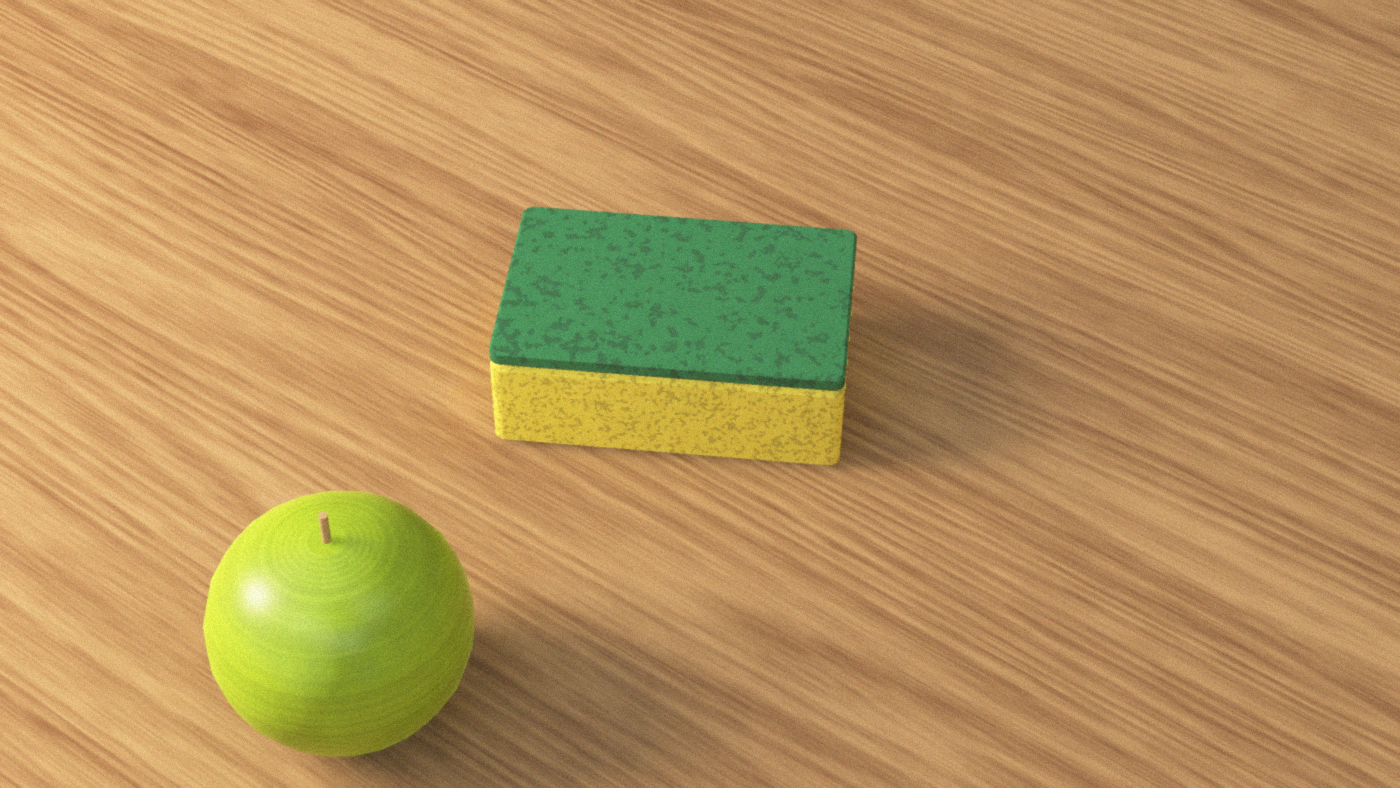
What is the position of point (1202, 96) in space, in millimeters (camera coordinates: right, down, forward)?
(195, -115, 859)

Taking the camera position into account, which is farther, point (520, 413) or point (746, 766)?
point (520, 413)

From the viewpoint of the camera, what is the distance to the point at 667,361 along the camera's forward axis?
0.692 meters

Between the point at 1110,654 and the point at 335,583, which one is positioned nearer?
the point at 335,583

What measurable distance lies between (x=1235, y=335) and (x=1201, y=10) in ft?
0.638

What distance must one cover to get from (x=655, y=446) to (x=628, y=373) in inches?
1.30

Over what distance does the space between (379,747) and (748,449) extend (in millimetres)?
165

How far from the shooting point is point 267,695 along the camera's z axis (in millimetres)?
594

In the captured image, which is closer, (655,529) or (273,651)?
(273,651)

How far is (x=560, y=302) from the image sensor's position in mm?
711

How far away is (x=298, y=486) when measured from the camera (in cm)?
70.8

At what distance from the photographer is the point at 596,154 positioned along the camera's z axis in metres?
0.830

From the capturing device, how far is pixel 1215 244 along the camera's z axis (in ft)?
2.612

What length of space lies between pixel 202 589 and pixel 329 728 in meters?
0.100

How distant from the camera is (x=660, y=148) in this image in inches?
32.79

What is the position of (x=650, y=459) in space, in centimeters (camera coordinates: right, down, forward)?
(-1.6, 2.1, 71.8)

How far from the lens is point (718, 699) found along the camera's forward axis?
0.649 meters
